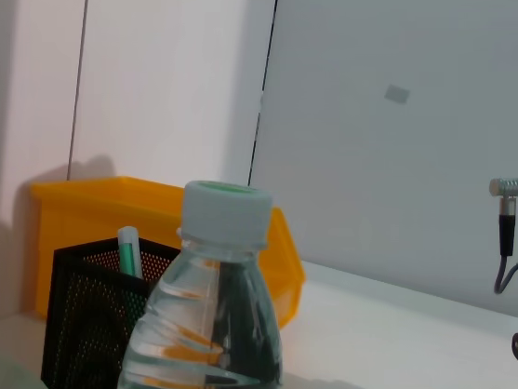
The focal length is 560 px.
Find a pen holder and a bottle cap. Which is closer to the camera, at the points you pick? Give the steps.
Pen holder: pixel (97, 301), depth ≈ 32.6 cm
Bottle cap: pixel (223, 213), depth ≈ 17.8 cm
Comparison: 17.8 < 32.6
Closer: bottle cap
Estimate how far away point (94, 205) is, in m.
0.467
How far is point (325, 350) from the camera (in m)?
0.532
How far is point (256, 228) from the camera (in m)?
0.181
